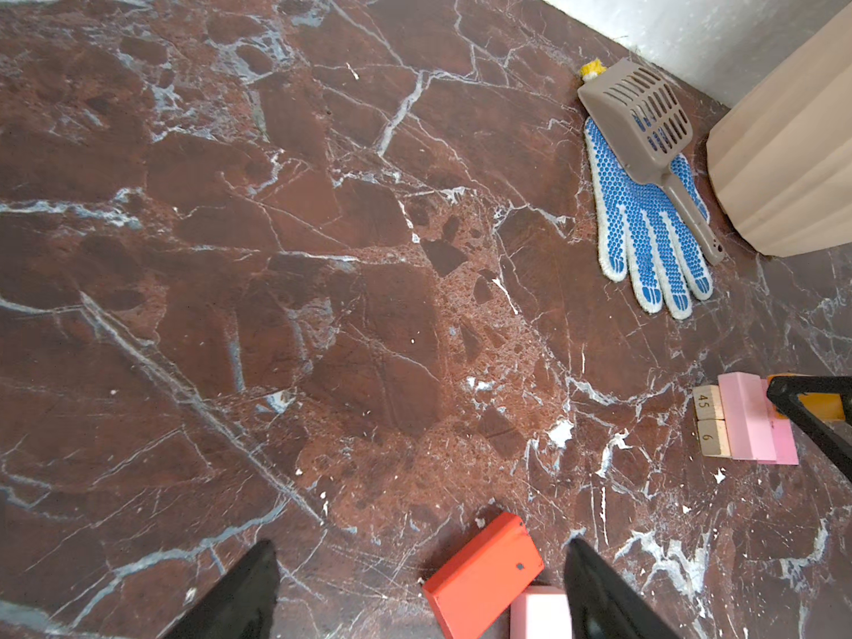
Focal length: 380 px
Side to side, the width of the pink block near (x=744, y=400) is about 3.2 centimetres.
Comparing the red block near (x=493, y=568) and the pink block near (x=744, y=400), the more distant object is the pink block.
Along its longest axis, the red block near (x=493, y=568) measures 6.1 centimetres.
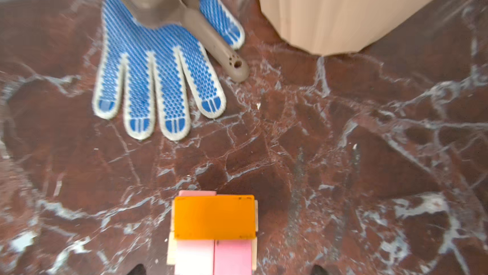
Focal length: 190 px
Comparing the scoop and the pink block near (x=233, y=251), the more distant object is the scoop.
Along its longest axis, the orange block near (x=208, y=217) measures 5.9 centimetres.
